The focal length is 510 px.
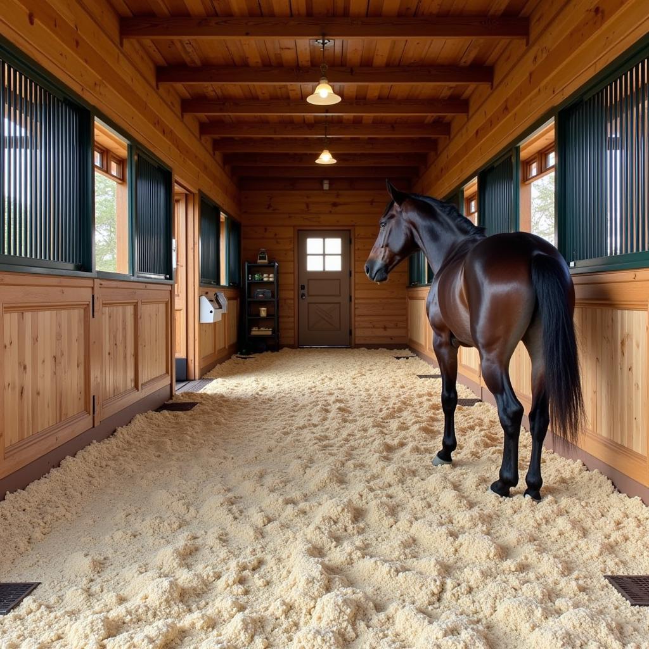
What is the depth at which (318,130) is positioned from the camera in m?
6.22

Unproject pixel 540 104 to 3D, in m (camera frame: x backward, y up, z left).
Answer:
(-3.33, 1.43, -1.41)

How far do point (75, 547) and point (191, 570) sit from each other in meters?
0.49

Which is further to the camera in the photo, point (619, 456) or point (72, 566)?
point (619, 456)

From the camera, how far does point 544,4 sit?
3256mm

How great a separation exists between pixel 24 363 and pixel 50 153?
1.11 metres

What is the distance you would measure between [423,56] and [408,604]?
4.30 meters

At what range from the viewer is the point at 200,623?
1.29 meters

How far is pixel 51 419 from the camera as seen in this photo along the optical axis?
2535 mm

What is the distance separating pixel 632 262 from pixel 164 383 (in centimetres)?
362

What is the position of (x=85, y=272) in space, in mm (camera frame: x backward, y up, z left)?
(-2934, 297, 1376)

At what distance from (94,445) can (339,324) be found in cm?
636

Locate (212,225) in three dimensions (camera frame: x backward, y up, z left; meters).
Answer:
(-6.75, 1.31, 1.49)

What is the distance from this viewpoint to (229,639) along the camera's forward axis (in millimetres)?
1236

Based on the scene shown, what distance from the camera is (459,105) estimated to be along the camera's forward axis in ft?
17.3

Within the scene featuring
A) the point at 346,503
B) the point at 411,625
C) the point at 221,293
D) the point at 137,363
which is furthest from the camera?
the point at 221,293

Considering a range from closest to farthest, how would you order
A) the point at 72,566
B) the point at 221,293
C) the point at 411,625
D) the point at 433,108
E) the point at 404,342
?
the point at 411,625 < the point at 72,566 < the point at 433,108 < the point at 221,293 < the point at 404,342

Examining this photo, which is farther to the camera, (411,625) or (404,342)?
(404,342)

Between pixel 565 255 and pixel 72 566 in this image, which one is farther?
pixel 565 255

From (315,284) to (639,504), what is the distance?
725 centimetres

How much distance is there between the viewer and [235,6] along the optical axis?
3514 mm

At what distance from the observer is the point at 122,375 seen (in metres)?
3.52

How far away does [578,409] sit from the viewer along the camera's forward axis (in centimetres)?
199
